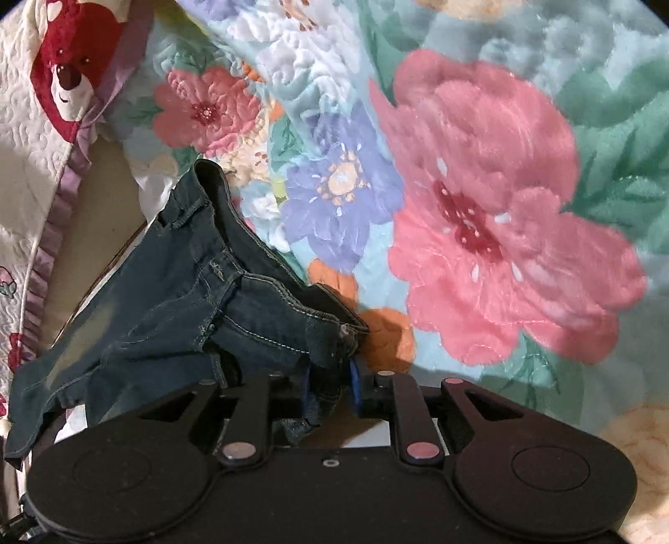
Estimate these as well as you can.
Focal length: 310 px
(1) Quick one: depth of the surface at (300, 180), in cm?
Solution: 27.9cm
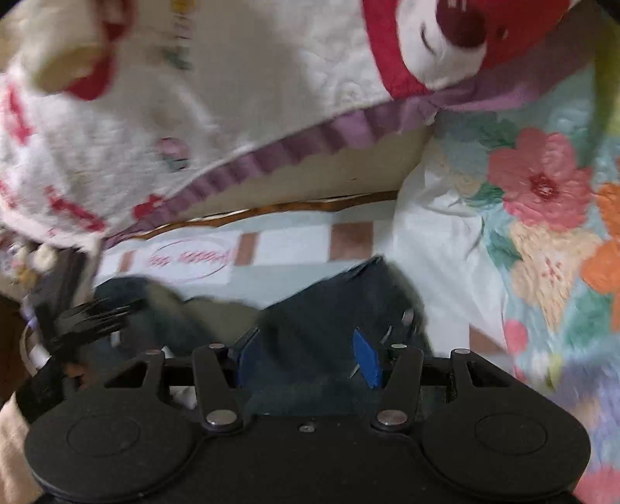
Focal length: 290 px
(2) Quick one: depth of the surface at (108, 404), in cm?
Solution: 5.3cm
